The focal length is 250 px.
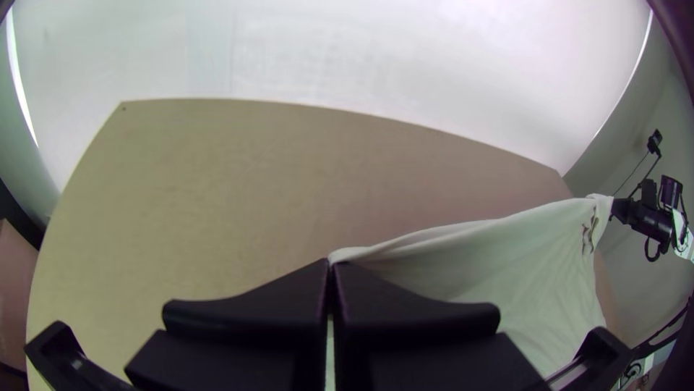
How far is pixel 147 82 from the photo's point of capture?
0.304 m

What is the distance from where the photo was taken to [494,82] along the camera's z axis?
1.317 ft

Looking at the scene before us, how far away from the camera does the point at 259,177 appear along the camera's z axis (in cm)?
27.7

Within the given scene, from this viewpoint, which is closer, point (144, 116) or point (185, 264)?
point (185, 264)

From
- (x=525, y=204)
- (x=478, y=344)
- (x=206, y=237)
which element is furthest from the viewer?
(x=525, y=204)

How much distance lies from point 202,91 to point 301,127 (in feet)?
0.606

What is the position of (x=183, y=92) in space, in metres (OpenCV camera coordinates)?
(-0.246, -0.178, 0.338)

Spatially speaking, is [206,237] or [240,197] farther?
[240,197]

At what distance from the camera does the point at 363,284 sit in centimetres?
6.8

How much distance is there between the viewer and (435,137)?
1.429 ft

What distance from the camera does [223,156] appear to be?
0.929ft

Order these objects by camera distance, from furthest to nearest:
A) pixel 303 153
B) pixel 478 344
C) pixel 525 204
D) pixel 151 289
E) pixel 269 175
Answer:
1. pixel 525 204
2. pixel 303 153
3. pixel 269 175
4. pixel 151 289
5. pixel 478 344

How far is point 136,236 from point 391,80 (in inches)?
17.06

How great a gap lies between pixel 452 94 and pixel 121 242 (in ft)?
1.865

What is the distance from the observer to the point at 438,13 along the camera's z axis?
0.958 feet

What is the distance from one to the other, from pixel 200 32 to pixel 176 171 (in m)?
0.217

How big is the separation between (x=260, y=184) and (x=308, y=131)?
0.393 feet

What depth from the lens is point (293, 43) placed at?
0.320 meters

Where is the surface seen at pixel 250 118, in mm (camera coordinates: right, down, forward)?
(-118, -117, 339)

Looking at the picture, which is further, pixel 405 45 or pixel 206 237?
pixel 405 45

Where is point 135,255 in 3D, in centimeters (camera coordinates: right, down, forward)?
(-18.8, 5.4, 18.1)

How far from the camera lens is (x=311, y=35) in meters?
0.313

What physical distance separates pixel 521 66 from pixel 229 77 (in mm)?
581
